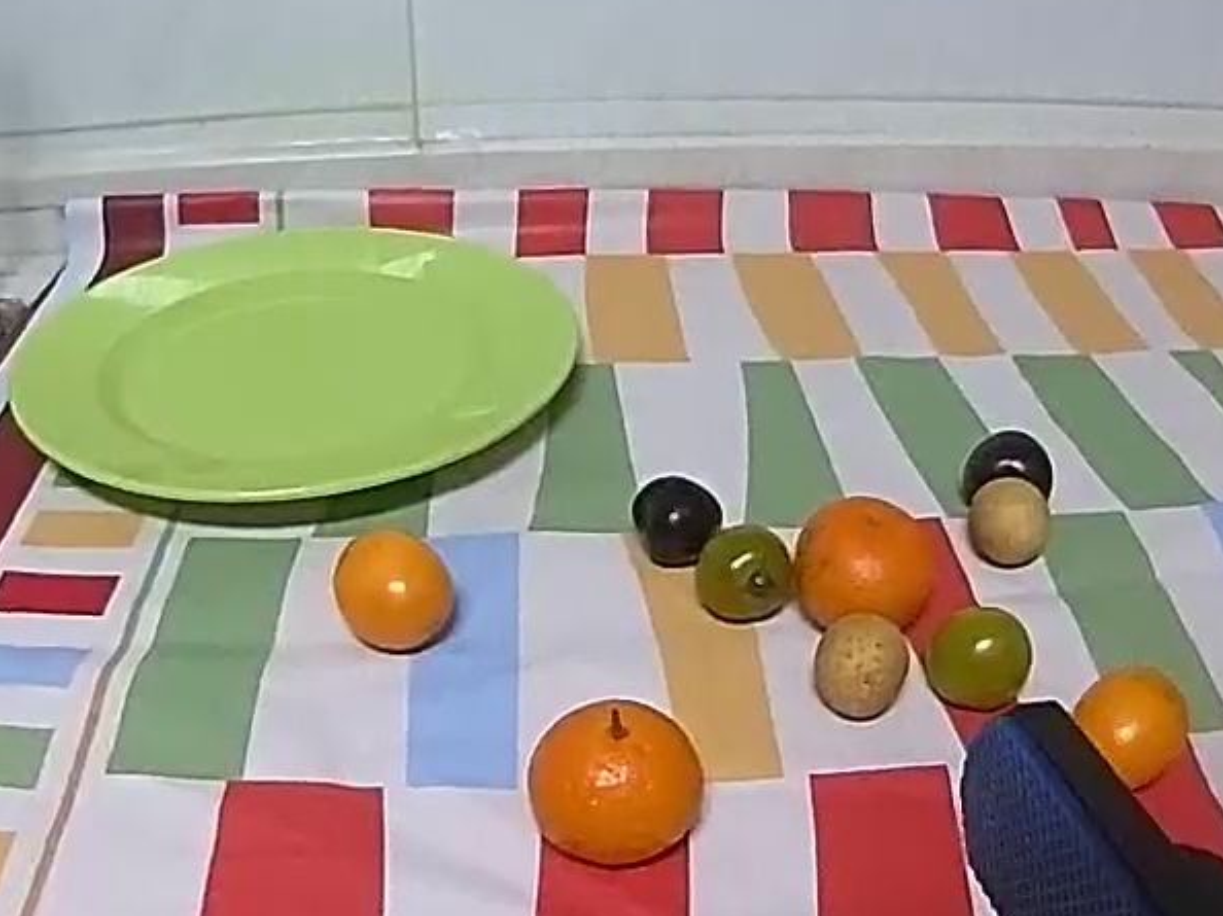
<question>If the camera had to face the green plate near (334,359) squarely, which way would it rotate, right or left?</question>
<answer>Left</answer>
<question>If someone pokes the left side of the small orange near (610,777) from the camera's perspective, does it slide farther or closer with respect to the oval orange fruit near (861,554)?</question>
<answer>Closer</answer>
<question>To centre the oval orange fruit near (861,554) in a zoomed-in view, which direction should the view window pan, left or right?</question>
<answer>Right</answer>
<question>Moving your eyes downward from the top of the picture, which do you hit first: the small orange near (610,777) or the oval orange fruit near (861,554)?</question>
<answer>The oval orange fruit</answer>
